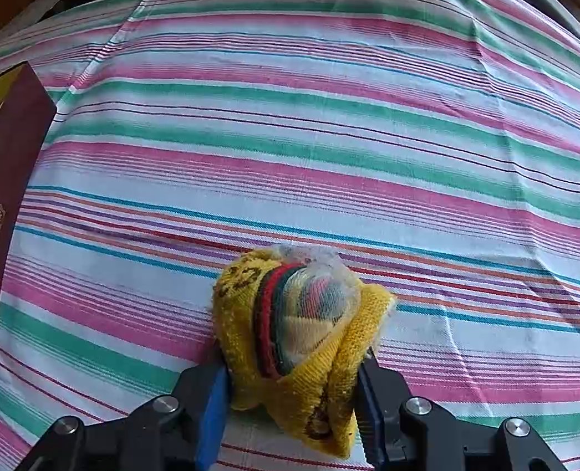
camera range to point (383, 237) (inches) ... 6.3
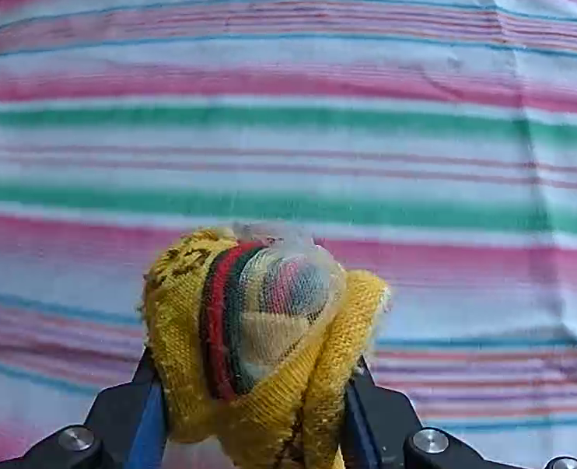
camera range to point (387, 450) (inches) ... 3.1
